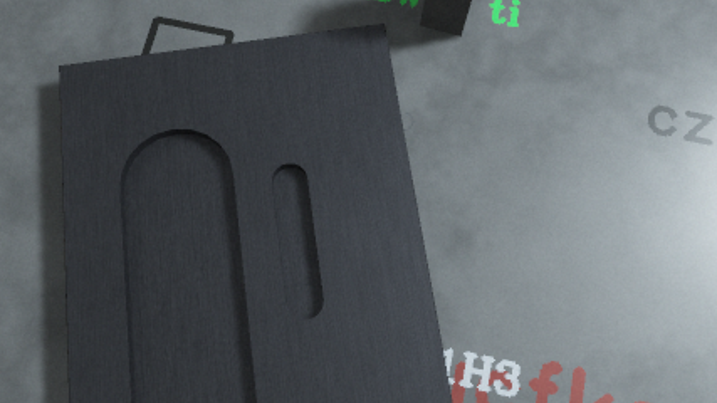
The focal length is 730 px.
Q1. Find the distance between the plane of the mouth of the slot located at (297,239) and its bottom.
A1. approx. 0.5 cm

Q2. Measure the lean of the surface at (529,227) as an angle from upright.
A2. approx. 90 deg

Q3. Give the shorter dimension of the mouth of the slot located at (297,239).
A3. approx. 1.3 cm

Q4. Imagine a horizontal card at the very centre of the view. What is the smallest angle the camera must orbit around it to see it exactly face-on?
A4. approx. 15 deg

